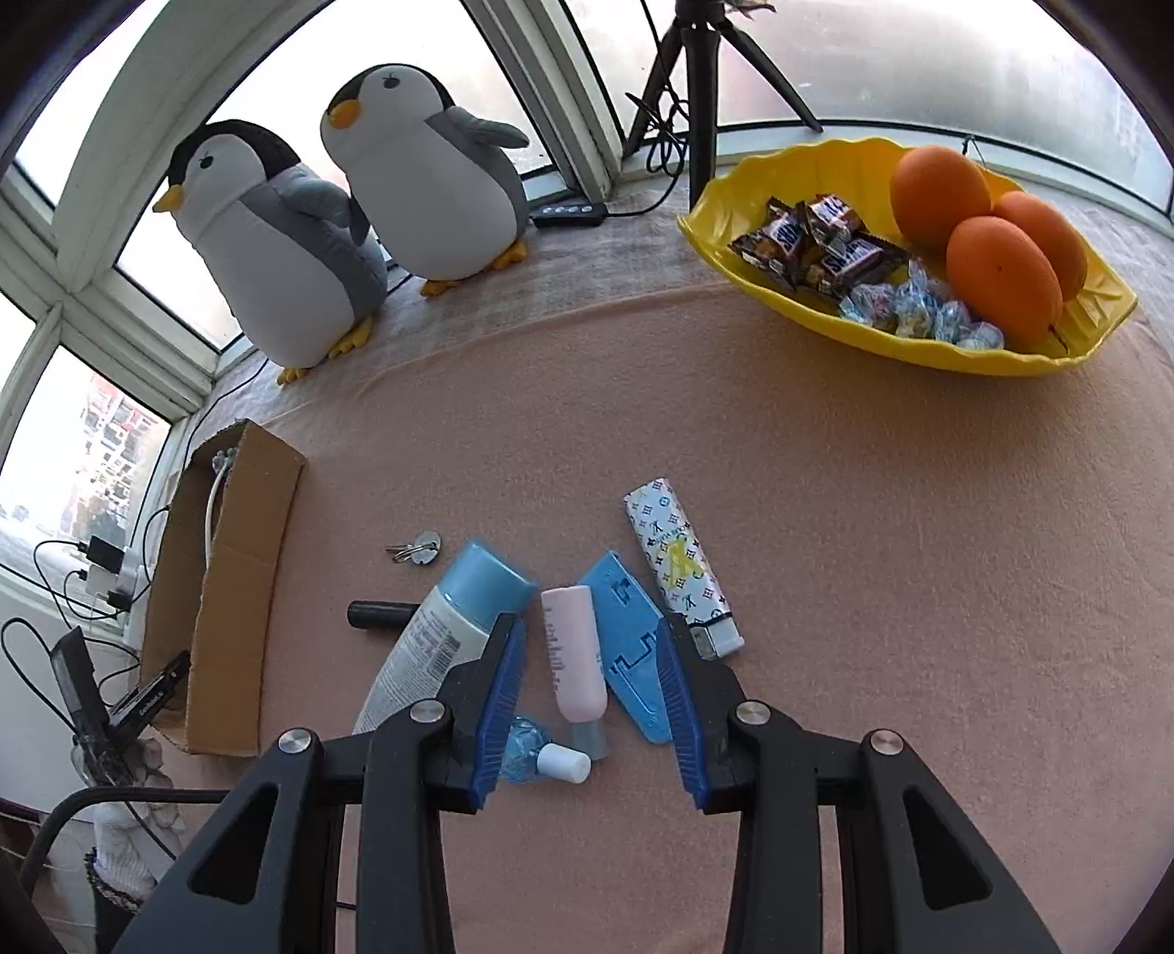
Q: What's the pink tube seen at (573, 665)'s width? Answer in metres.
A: Roughly 0.02 metres.
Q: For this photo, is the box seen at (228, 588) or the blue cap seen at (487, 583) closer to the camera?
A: It's the blue cap.
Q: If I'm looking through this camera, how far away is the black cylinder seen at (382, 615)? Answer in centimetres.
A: 22 centimetres or so.
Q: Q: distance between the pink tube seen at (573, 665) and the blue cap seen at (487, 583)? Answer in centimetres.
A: About 5 centimetres.
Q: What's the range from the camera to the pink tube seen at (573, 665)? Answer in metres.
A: I'd say 0.17 metres.
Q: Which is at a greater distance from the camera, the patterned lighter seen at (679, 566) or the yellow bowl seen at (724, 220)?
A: The yellow bowl is further.
